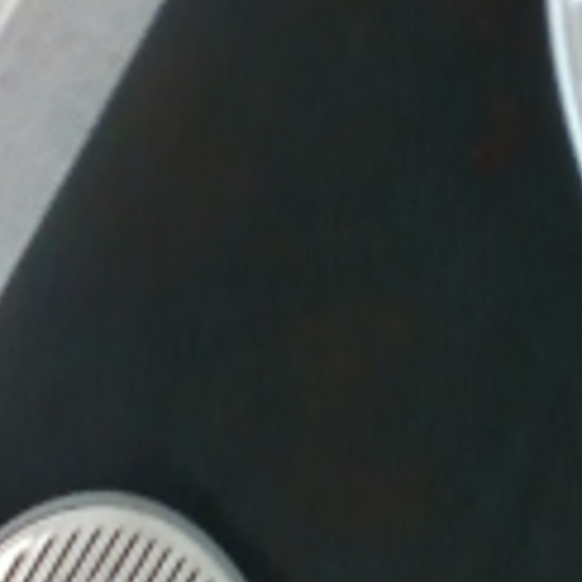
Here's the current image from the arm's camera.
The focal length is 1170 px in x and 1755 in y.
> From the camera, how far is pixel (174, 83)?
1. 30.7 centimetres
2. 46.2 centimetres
2.
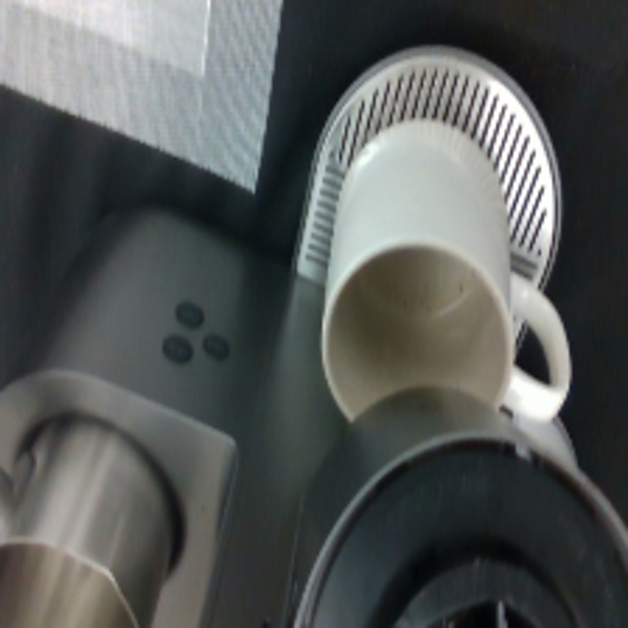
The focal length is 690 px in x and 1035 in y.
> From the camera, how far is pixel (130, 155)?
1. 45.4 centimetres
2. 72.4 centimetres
1.
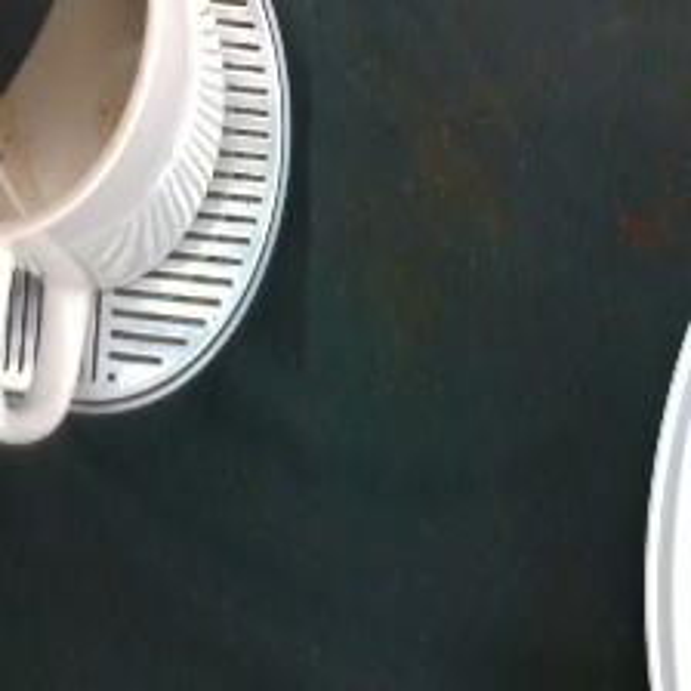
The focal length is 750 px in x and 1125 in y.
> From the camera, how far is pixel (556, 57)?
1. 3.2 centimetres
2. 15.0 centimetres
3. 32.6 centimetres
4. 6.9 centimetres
3.
